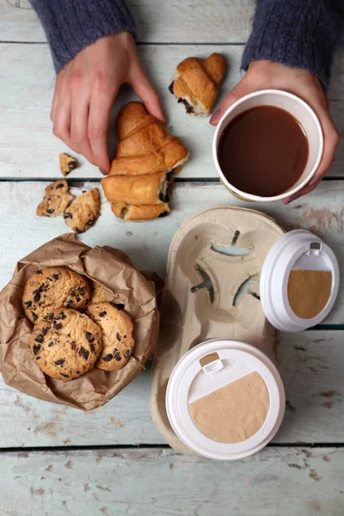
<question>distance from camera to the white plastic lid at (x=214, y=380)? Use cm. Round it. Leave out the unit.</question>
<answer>56</answer>
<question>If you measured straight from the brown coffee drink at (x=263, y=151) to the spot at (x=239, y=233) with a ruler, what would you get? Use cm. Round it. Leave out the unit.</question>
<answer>10</answer>
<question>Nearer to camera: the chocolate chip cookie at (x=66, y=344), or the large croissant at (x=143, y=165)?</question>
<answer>chocolate chip cookie</answer>
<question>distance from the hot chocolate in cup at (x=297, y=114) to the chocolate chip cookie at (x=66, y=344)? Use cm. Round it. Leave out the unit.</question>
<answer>25</answer>
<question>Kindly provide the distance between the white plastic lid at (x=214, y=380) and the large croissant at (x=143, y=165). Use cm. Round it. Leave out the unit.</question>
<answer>19</answer>
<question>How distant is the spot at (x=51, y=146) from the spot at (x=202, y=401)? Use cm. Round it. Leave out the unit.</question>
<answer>27</answer>
